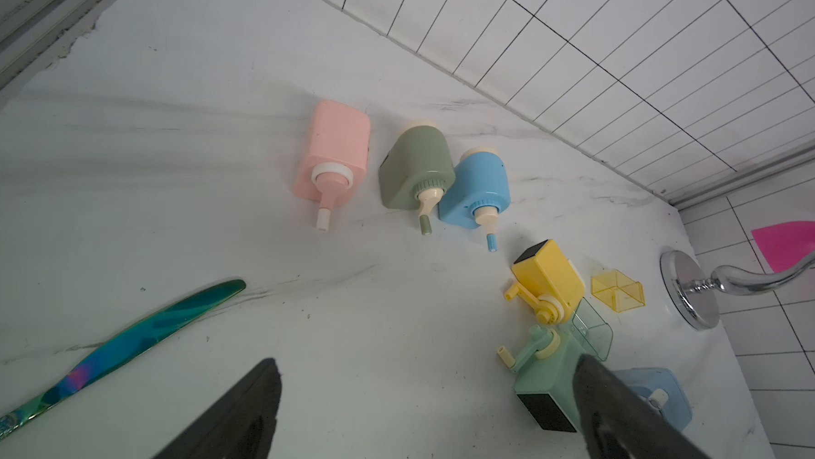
(1) Is the arm lined up on the pink soap dispenser at pixel (331, 175), give or take 4.1 centimetres? (yes/no)
Solution: No.
(2) What distance along the pointing axis separates the jaws from the pink soap dispenser at pixel (331, 175)?
Solution: 17.5 centimetres.
